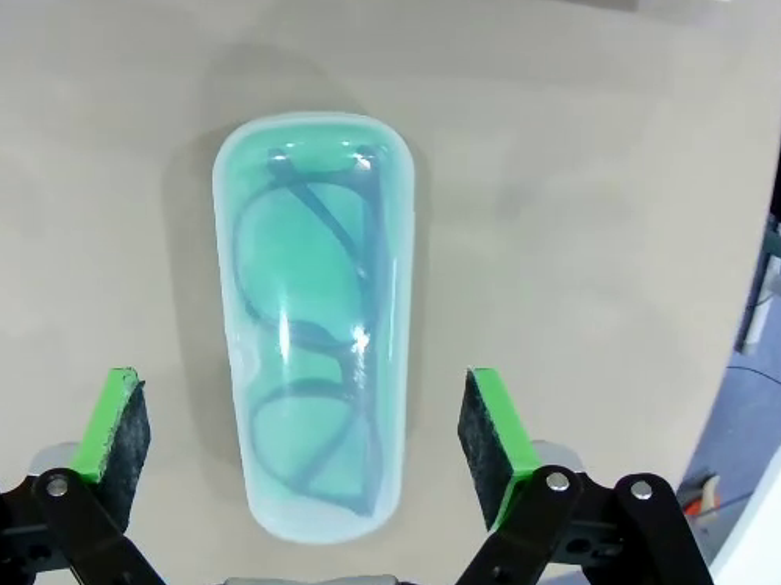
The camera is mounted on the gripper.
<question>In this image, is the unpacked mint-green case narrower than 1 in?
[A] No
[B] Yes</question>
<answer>A</answer>
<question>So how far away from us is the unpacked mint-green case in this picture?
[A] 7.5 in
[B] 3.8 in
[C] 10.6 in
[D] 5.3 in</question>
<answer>A</answer>
